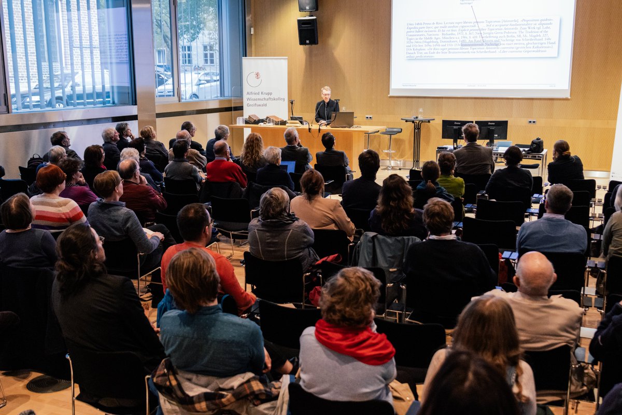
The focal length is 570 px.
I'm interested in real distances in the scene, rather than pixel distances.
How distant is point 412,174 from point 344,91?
6127 mm

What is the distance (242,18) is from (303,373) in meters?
12.5

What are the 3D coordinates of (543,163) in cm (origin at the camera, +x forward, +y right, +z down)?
(1029, 419, -80)

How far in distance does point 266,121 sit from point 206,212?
8641mm

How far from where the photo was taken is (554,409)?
3.34 m

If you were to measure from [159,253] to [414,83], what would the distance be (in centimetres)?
852

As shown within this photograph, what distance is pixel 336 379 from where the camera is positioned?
6.80 feet

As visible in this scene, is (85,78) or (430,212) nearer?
(430,212)

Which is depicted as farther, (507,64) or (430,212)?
(507,64)

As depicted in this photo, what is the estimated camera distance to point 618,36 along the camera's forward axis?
1030 centimetres

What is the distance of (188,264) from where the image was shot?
232cm

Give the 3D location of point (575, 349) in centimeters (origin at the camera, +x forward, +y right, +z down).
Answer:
(287, 132, 71)

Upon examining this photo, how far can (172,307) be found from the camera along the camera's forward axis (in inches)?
107

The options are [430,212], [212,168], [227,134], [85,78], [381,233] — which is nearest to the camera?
[430,212]

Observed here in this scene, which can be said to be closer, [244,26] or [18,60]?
[18,60]

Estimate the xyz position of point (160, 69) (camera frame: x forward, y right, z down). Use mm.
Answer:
(11602, -3039, -2798)

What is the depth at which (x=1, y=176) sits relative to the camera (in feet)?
19.9

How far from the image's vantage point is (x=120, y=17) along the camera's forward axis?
1038 centimetres

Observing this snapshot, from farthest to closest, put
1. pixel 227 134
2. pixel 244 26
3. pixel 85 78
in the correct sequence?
pixel 244 26
pixel 85 78
pixel 227 134

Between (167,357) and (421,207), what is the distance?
126 inches

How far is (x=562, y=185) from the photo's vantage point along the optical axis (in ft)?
13.7

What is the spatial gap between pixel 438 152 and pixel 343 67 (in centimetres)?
372

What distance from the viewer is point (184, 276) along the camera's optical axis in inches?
91.0
